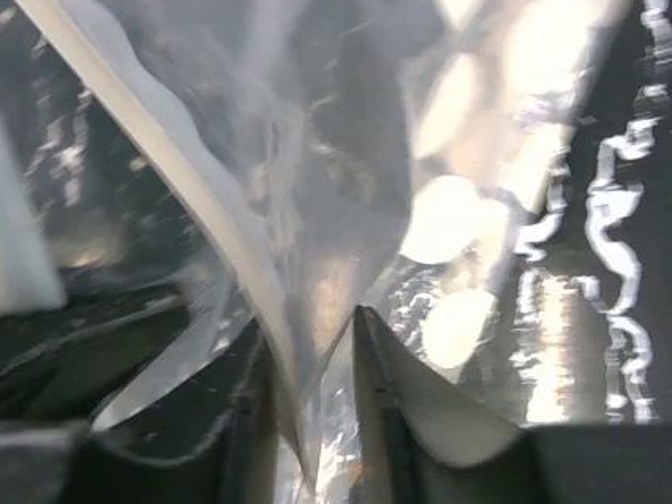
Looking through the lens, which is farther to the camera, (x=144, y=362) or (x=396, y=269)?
(x=396, y=269)

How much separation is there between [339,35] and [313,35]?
12 millimetres

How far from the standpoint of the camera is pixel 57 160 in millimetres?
278

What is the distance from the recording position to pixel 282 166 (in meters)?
0.29

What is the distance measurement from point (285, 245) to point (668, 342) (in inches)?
7.74

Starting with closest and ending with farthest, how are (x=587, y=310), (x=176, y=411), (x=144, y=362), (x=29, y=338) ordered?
1. (x=176, y=411)
2. (x=29, y=338)
3. (x=144, y=362)
4. (x=587, y=310)

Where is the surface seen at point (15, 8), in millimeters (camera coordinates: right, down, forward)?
(-147, -112, 277)

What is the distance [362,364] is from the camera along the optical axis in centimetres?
12.9

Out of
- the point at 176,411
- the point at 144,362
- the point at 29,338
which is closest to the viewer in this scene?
the point at 176,411

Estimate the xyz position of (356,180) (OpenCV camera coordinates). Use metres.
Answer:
(0.010, -0.034, 0.294)

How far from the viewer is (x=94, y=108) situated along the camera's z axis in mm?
280

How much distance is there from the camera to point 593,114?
12.12 inches

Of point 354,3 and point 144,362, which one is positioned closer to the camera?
point 144,362

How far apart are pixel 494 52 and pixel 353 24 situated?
70mm

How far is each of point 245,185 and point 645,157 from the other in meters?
0.20

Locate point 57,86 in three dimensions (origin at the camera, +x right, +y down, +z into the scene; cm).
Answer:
(-12.7, -7.6, 27.9)

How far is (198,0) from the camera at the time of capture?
0.29 m

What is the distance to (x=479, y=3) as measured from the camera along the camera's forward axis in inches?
11.87

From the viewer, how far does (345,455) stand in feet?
0.95

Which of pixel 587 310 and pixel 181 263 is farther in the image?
pixel 587 310

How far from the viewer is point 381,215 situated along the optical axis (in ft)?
0.97

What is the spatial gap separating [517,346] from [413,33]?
0.16 m

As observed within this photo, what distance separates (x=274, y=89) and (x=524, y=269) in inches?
5.83
